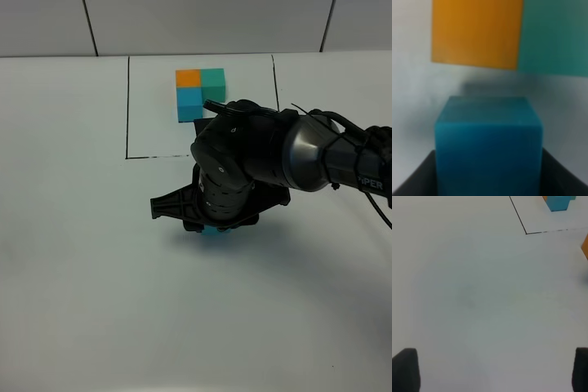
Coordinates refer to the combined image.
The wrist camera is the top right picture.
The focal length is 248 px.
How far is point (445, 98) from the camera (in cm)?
16.2
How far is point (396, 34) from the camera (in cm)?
15.7
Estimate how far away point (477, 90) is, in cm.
16.0
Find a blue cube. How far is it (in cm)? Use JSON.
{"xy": [488, 138], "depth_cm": 9.8}
